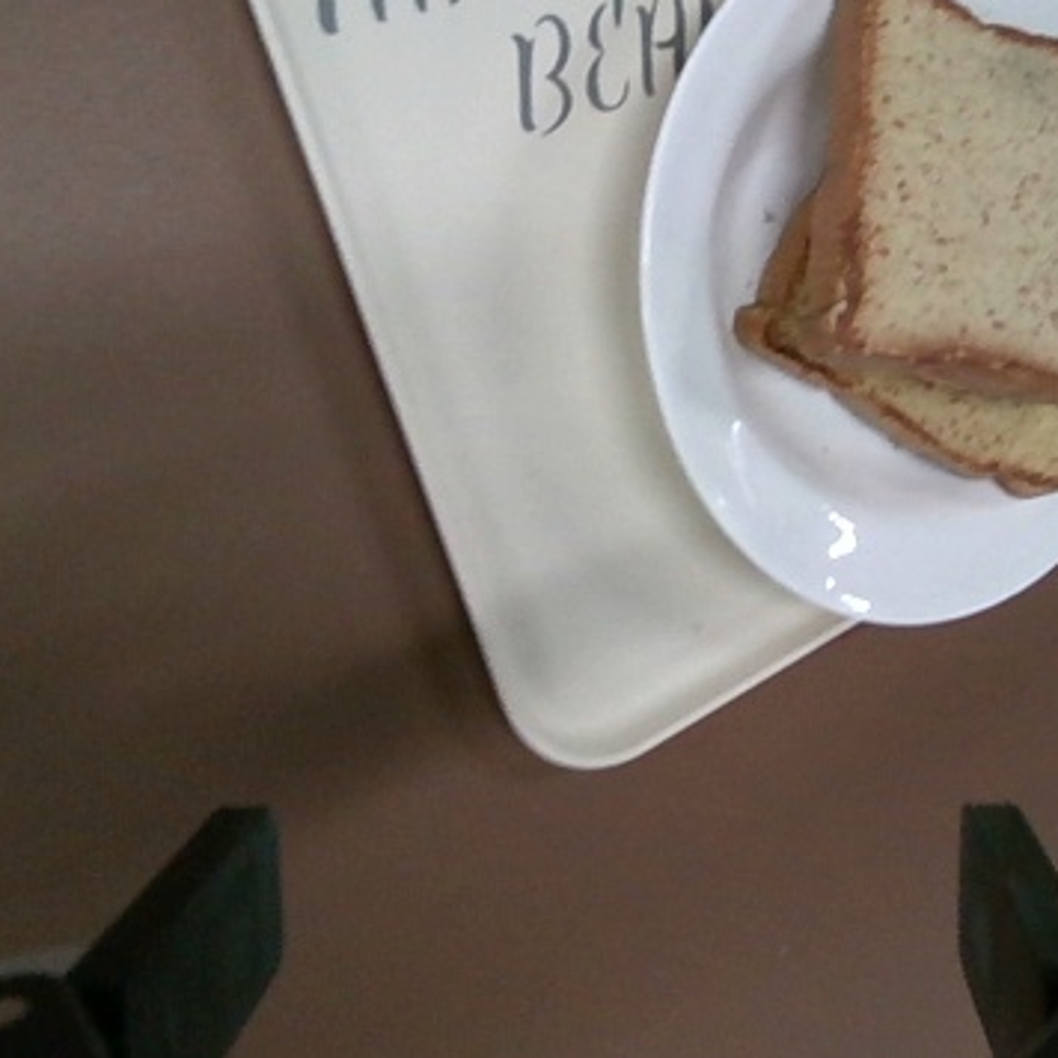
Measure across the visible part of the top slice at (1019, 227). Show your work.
Real span ≈ 10.7 cm
Edge pixels: (999, 394), (1043, 40)
Span in the image = √((1043 − 999)² + (394 − 40)²) = 357 px
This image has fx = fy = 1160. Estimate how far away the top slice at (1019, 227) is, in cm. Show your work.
Depth = focal length × real span ÷ span in the image = 1160 × 10.7 ÷ 357 = 34.8 cm
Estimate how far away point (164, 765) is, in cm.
28.2
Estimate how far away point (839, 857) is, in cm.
39.8
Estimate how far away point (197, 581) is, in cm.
28.3
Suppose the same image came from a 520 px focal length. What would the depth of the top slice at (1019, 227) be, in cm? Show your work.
Depth = focal length × real span ÷ span in the image = 520 × 10.7 ÷ 357 = 15.6 cm
